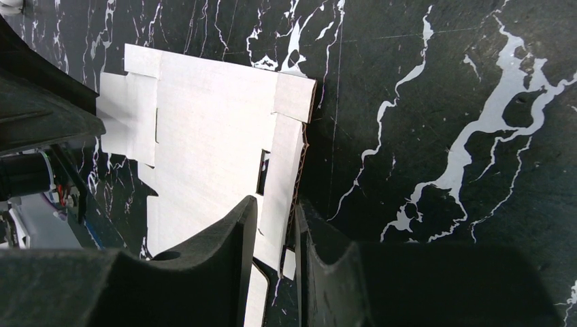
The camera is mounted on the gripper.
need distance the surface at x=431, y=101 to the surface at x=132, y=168 288 mm
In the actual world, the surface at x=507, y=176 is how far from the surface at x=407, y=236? 49 mm
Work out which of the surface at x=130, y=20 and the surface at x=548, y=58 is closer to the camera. the surface at x=548, y=58
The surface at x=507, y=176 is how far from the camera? 113 mm
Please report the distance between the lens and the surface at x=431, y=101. 124 mm
